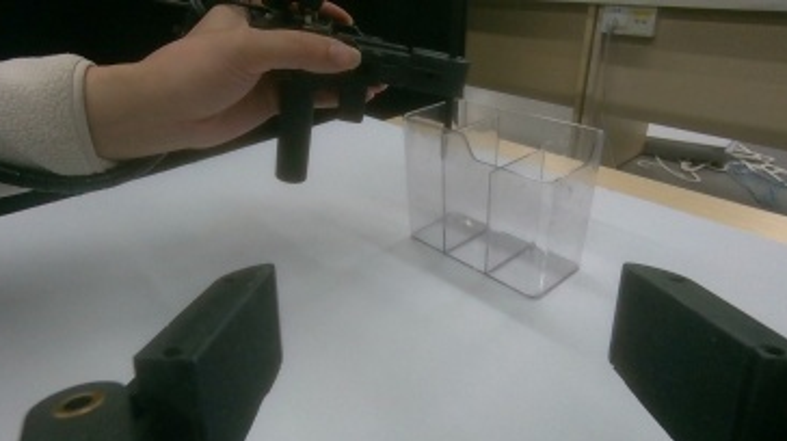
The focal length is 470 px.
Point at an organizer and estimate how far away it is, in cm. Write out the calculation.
Position in the image: (507, 238)
Edges: (408, 180), (590, 217)
Apparent size = √((590 − 408)² + (217 − 180)²) = 186 px
True size ≈ 13.3 cm
Depth = focal length × true size ÷ apparent size = 470 × 13.3 ÷ 186 = 33.6 cm
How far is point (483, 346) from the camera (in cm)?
28.2
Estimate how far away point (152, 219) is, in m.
0.437
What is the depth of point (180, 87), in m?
0.274
